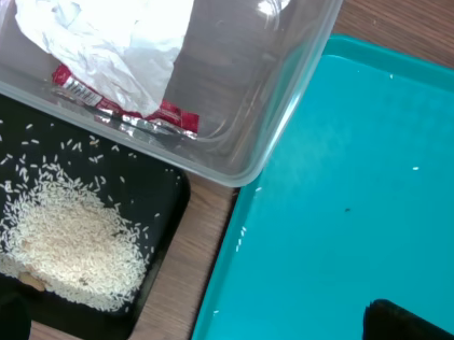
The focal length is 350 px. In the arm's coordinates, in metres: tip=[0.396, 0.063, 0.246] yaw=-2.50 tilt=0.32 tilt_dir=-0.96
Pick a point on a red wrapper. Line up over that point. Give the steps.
Red wrapper: at (172, 114)
Spot straight below the gripper: (194, 188)
Gap right in the image ≈ -0.020 m
Gap up in the image ≈ 0.067 m
Image right, in the arm's axes = (cos(yaw), sin(yaw)) = (cos(-2.50), sin(-2.50)) = (-0.801, -0.598)
Image up, in the arm's axes = (-sin(yaw), cos(yaw)) = (0.598, -0.801)
Move = gap right × image right + gap up × image up = -0.020 × (-0.801, -0.598) + 0.067 × (0.598, -0.801) = (0.056, -0.042) m
New position = tip + move = (0.396, 0.063) + (0.056, -0.042) = (0.452, 0.021) m
Length of the move = √(0.056² + (-0.042)²) = 0.070 m
Lined up before moving (within 0.02 m)? 0.070 ≥ 0.02, so no
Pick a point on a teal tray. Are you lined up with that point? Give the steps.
Teal tray: at (385, 213)
Spot straight below the gripper: (194, 188)
Gap right in the image ≈ 0.187 m
Gap up in the image ≈ -0.022 m
Image right, in the arm's axes = (cos(yaw), sin(yaw)) = (cos(-2.50), sin(-2.50)) = (-0.801, -0.598)
Image up, in the arm's axes = (-sin(yaw), cos(yaw)) = (0.598, -0.801)
Move = gap right × image right + gap up × image up = 0.187 × (-0.801, -0.598) + (-0.022) × (0.598, -0.801) = (-0.163, -0.094) m
New position = tip + move = (0.396, 0.063) + (-0.163, -0.094) = (0.233, -0.031) m
Length of the move = √((-0.163)² + (-0.094)²) = 0.188 m
Lined up (within 0.02 m)? 0.188 ≥ 0.02, so no
